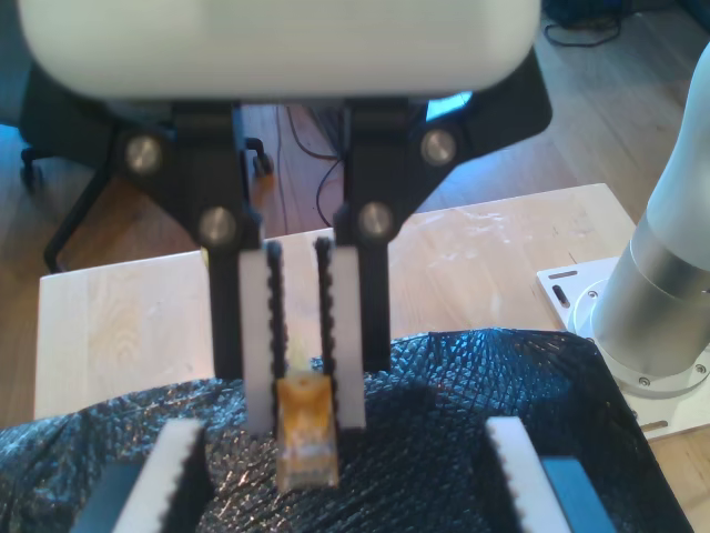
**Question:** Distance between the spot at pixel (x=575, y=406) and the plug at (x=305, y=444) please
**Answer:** about 15.9 inches

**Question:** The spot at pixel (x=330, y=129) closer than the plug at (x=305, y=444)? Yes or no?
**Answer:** no

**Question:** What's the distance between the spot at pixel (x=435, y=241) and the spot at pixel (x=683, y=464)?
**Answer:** about 11.7 inches

